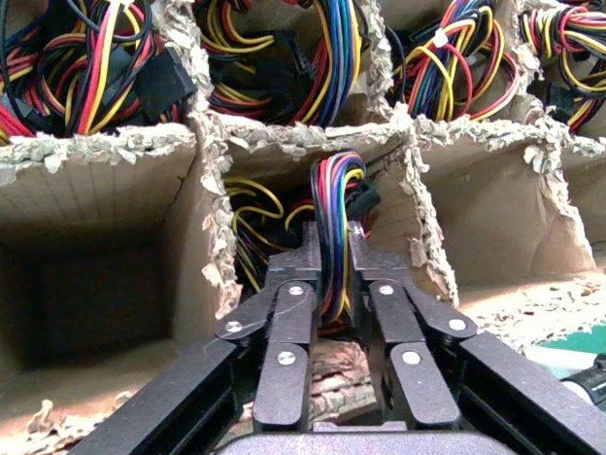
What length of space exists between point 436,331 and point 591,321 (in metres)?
0.120

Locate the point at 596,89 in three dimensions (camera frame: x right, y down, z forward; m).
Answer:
(0.170, -0.079, 0.243)

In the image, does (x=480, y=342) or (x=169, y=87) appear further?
(x=169, y=87)

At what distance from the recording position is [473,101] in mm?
238

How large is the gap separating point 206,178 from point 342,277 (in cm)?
5.7

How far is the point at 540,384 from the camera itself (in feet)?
0.259

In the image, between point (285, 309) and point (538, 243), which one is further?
point (538, 243)

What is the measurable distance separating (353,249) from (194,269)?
0.209 feet

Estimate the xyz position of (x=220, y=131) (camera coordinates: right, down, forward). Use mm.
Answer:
(-29, -33, 148)

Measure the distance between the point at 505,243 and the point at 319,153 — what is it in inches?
5.42

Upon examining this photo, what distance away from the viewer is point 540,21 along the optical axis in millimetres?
220

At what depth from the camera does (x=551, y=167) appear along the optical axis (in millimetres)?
218

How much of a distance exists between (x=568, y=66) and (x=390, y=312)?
23.4 centimetres

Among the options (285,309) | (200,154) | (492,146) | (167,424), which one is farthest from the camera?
(492,146)

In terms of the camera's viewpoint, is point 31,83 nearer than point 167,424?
No

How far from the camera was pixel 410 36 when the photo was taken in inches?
8.65

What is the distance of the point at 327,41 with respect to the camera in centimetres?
15.9

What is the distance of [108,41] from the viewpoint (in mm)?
120

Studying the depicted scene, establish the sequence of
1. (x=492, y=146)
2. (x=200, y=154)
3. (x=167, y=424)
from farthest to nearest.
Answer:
(x=492, y=146) > (x=200, y=154) > (x=167, y=424)

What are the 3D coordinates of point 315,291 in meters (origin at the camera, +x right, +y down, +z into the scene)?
(0.003, 0.018, 0.118)

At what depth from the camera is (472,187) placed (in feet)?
0.859

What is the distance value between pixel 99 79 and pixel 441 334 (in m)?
0.115

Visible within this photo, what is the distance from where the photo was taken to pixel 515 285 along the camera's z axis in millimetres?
221
